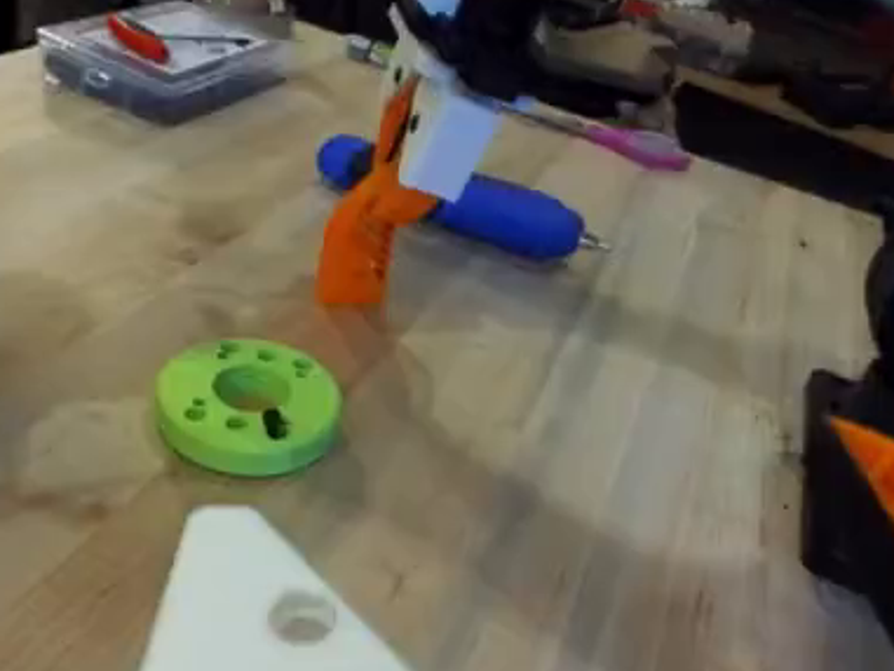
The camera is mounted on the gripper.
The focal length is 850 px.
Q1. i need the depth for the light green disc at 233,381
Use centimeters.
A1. Close to 43.2cm.

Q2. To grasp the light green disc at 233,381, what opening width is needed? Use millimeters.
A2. Looks like 87mm.

